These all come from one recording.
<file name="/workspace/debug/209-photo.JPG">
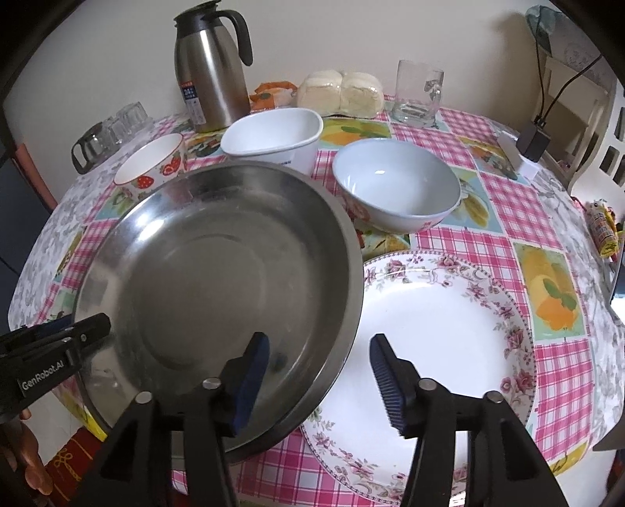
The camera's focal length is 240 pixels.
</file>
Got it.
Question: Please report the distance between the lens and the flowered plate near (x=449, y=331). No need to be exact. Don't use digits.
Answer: Six inches.

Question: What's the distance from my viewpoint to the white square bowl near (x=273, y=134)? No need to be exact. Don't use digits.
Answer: Eleven inches.

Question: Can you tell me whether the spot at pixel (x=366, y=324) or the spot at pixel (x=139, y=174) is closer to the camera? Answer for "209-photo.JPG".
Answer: The spot at pixel (x=366, y=324).

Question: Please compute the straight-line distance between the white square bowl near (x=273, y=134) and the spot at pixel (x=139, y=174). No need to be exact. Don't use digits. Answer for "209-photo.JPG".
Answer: Nine inches.

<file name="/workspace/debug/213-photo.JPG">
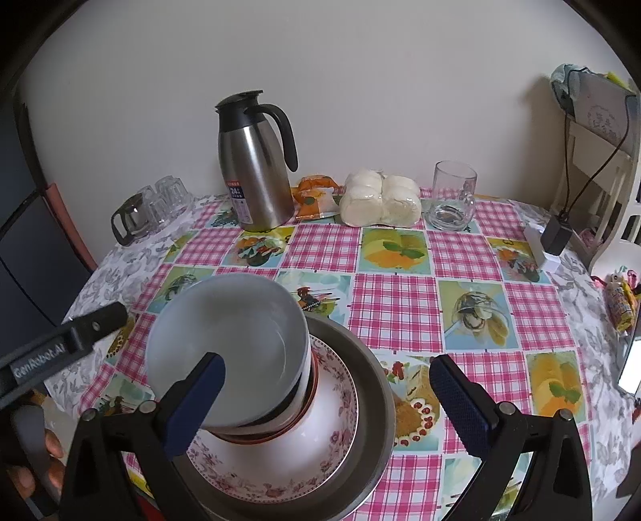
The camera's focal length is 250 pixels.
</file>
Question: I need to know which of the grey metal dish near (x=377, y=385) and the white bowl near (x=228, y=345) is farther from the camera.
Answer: The grey metal dish.

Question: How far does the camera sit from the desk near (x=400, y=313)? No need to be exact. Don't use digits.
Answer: Thirteen inches.

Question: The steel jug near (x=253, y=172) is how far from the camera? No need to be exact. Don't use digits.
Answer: Sixteen inches.

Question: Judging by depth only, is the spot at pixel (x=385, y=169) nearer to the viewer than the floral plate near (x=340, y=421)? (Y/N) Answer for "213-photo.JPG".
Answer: N.

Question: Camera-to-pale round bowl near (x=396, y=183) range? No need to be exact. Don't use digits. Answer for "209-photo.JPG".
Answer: Nine inches.

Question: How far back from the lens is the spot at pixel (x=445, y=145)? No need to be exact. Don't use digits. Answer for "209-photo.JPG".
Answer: Twelve inches.

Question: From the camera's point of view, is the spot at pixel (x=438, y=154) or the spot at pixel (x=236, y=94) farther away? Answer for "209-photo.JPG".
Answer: The spot at pixel (x=236, y=94).

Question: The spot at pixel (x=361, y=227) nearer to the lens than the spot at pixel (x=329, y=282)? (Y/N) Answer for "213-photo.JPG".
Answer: N.

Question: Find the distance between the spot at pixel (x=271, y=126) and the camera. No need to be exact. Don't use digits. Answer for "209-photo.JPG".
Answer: Ten inches.

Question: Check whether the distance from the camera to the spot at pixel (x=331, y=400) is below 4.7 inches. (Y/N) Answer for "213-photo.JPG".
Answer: N.

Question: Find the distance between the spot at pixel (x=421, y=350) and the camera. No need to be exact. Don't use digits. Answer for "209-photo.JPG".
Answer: Six inches.

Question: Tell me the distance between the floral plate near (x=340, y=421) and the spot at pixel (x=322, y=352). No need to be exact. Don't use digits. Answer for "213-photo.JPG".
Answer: Three inches.

